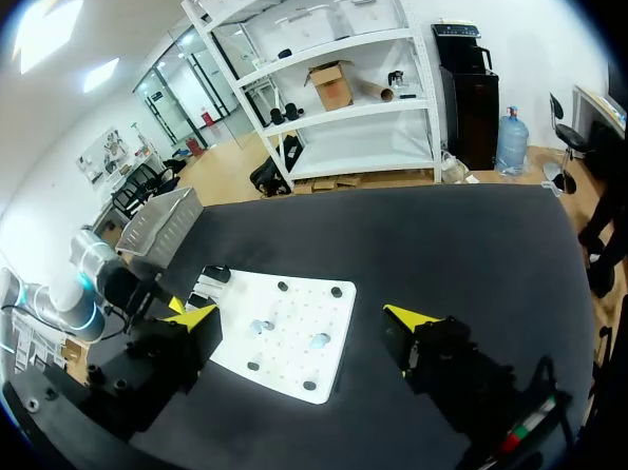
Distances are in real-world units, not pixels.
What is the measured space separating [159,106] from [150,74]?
2.556ft

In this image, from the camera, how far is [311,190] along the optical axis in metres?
1.670

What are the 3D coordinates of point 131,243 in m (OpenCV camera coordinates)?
(-0.644, 0.034, 0.595)

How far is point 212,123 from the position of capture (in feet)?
11.751

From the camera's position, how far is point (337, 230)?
1.171ft

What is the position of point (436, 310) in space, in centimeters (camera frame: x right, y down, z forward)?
(14.2, 8.8, 22.1)

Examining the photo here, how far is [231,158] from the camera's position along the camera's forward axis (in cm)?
290.6

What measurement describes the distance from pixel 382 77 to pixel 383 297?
5.284ft

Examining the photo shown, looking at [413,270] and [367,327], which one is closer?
[367,327]

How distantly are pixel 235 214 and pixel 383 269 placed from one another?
362 millimetres

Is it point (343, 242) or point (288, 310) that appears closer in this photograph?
point (288, 310)

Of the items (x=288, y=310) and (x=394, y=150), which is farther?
(x=394, y=150)

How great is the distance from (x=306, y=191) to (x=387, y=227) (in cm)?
140.5

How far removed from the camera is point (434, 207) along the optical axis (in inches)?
12.36

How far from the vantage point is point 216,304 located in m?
0.330

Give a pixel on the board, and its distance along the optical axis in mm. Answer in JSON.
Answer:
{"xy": [288, 302], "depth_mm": 295}

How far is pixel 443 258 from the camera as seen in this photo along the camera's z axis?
257 millimetres

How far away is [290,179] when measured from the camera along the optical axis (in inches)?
68.36
